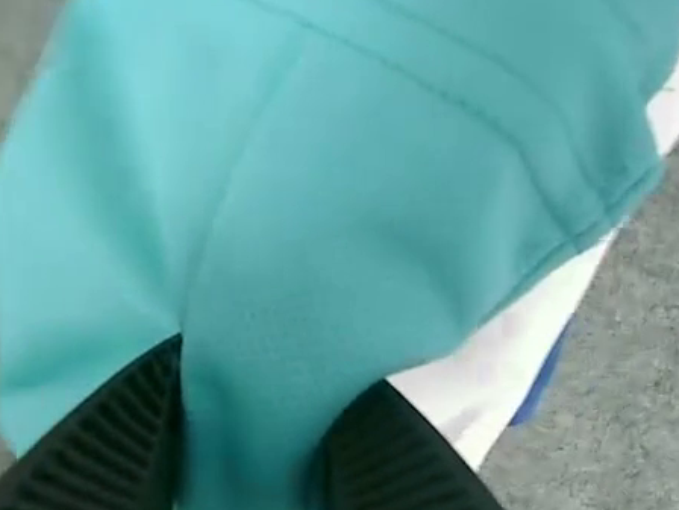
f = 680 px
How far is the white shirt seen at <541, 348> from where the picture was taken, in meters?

Roughly 0.208 m.

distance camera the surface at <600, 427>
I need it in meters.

Roughly 0.274 m.

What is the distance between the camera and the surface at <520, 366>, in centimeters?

Roughly 20.8 cm.

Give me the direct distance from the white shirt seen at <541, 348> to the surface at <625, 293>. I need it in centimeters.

Roughly 7.0 cm.

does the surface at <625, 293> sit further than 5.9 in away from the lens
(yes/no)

Yes.

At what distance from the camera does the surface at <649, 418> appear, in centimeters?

Roughly 27.6 cm.

